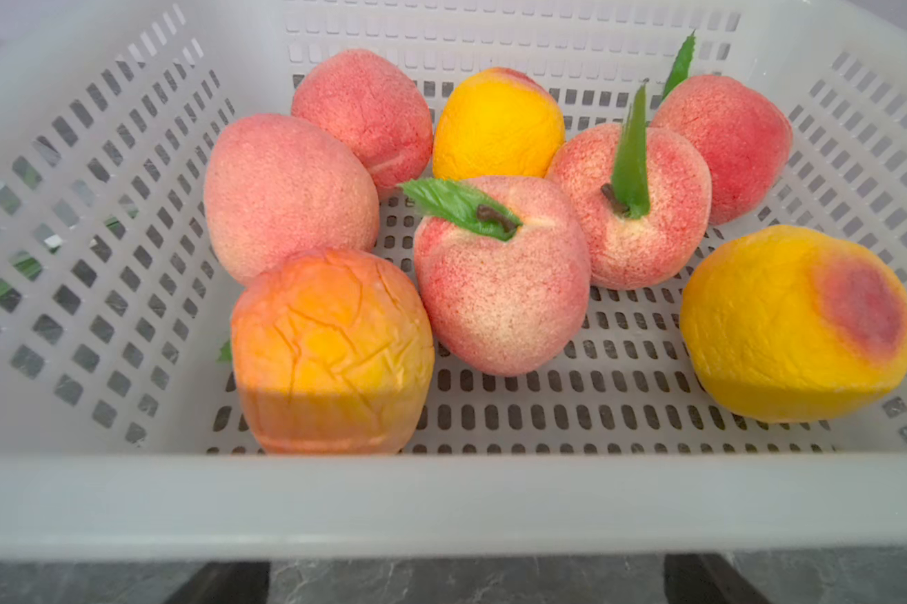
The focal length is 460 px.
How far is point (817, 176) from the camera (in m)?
0.239
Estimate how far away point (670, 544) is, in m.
0.069
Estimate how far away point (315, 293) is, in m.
0.133
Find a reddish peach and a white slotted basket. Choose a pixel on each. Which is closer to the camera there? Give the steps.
Reddish peach: pixel (732, 125), depth ~ 22.0 cm
White slotted basket: pixel (20, 415), depth ~ 11.9 cm
Compare the depths: 11.9 < 22.0
Closer to the camera: white slotted basket
